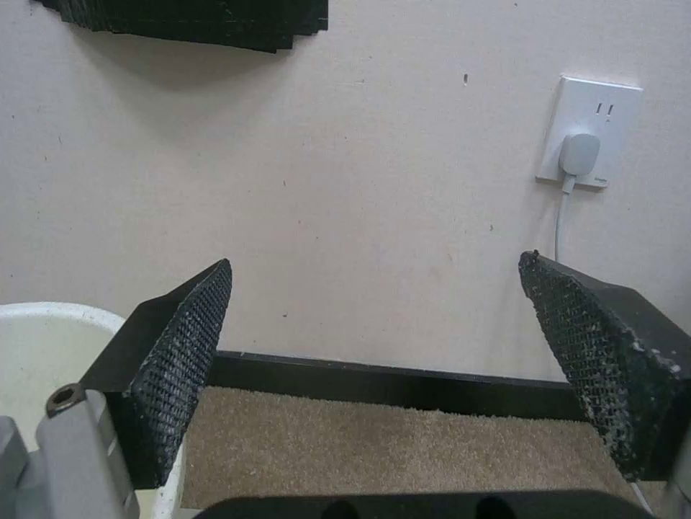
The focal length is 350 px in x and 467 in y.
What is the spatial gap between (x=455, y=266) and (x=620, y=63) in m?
0.247

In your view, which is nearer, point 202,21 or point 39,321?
point 39,321

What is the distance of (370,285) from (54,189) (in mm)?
437

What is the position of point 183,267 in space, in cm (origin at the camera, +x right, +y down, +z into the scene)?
(-23.4, 1.0, 50.1)

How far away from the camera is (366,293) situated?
50.3 centimetres

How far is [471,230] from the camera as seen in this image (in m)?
0.460

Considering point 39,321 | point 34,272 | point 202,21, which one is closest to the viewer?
point 39,321

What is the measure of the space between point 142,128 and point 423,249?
1.237 ft

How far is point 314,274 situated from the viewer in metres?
0.498

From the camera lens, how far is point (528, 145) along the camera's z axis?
416 mm

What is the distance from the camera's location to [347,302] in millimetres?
511

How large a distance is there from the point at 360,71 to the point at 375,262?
188 millimetres

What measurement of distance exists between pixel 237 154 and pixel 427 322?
31.7 cm

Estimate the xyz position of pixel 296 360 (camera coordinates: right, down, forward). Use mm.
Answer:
(-76, 118, 540)

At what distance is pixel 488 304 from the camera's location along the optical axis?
49.9 centimetres

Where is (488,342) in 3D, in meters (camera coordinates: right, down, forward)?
(0.213, 0.095, 0.523)

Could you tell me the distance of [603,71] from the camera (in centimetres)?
38.2

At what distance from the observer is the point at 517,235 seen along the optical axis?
45.9 cm

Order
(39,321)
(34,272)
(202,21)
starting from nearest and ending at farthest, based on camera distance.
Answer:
(39,321) → (202,21) → (34,272)

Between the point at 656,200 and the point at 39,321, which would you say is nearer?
the point at 39,321

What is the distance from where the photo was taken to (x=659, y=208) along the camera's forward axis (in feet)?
1.424

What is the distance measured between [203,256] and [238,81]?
193 millimetres
